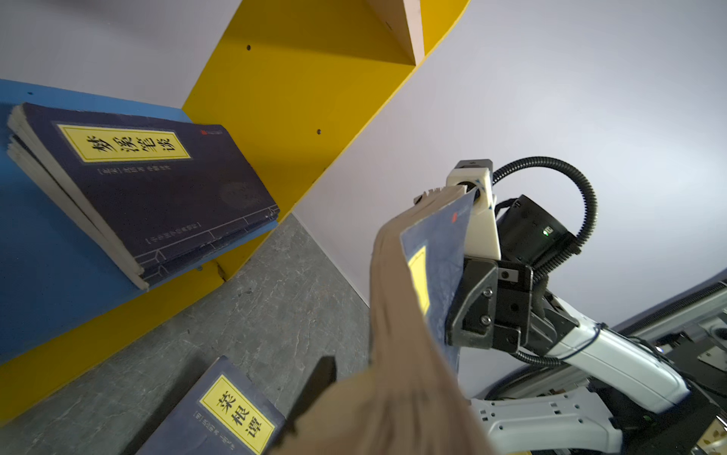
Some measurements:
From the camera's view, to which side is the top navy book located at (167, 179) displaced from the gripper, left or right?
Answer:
left
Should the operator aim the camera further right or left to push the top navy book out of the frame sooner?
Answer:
right
